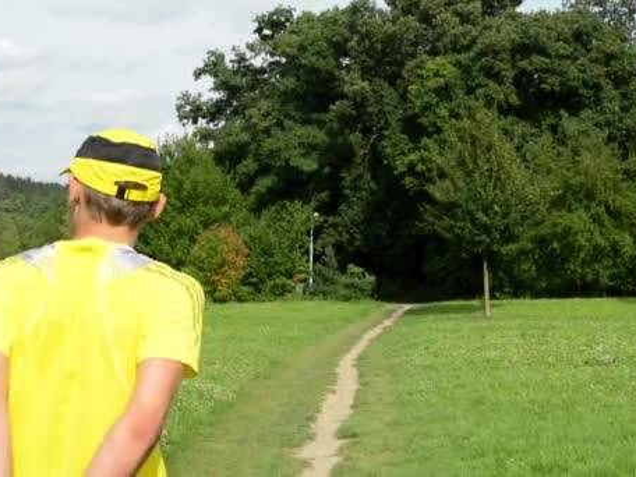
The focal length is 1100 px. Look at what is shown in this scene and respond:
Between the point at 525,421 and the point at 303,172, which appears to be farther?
the point at 303,172

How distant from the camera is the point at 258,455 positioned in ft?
42.1

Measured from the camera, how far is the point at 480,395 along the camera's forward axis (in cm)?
1638

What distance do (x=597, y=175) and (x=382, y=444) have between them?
45.0 m

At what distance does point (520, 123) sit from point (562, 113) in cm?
268

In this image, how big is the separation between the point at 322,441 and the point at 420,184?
45.1 m

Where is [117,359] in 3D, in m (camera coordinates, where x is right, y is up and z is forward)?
(-0.56, -0.34, 3.09)

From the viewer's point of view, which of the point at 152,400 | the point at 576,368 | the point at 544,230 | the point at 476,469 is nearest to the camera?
the point at 152,400

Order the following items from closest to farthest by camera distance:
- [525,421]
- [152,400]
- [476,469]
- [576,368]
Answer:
1. [152,400]
2. [476,469]
3. [525,421]
4. [576,368]

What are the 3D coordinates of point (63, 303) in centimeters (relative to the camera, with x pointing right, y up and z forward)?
(-71, -18, 310)

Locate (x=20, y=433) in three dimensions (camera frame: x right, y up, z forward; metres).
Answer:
(-0.82, -0.54, 3.06)

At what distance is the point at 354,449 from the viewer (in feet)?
42.1

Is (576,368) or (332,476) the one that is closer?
(332,476)

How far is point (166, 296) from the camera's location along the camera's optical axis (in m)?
3.15

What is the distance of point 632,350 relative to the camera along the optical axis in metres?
23.6

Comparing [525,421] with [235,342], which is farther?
[235,342]

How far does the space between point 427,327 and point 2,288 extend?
32.8 metres

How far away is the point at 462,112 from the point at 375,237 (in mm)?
11233

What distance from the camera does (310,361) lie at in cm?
2554

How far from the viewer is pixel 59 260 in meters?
3.19

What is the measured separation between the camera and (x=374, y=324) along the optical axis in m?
40.6

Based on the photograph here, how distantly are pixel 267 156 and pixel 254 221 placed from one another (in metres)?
5.26

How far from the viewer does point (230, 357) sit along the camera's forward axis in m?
25.6
